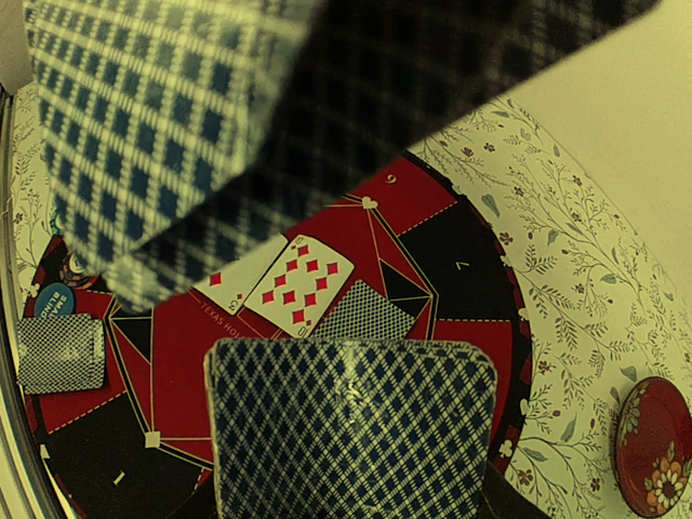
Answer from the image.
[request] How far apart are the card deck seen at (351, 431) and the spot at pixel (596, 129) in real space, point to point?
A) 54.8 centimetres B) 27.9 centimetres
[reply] A) 54.8 centimetres
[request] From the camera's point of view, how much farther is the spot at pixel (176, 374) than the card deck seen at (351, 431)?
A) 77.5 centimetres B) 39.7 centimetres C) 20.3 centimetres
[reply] C) 20.3 centimetres
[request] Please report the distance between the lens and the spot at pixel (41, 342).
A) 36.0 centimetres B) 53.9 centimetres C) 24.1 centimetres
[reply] C) 24.1 centimetres
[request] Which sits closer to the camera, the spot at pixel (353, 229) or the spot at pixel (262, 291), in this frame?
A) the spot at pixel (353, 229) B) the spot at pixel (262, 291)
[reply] B) the spot at pixel (262, 291)
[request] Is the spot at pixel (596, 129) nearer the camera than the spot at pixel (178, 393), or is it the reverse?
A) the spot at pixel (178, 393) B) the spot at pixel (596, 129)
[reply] A) the spot at pixel (178, 393)
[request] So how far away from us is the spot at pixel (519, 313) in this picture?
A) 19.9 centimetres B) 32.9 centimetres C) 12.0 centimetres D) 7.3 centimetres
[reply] B) 32.9 centimetres
